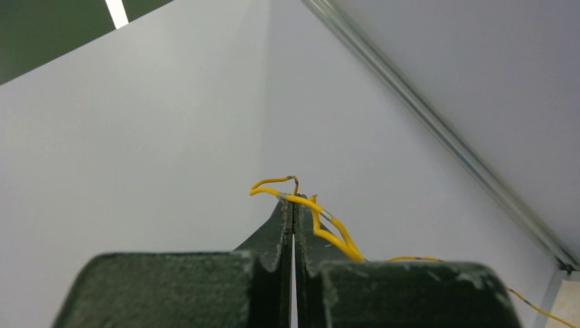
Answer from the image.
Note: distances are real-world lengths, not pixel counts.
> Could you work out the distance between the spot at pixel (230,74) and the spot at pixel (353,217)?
35.2 cm
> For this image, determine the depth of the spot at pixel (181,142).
49.5 cm
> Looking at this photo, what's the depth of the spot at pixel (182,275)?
3.4 cm
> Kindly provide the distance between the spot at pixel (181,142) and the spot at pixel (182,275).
49.7 cm
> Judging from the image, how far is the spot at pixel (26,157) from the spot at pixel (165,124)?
19.3 cm
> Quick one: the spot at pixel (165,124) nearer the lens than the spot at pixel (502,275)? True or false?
true
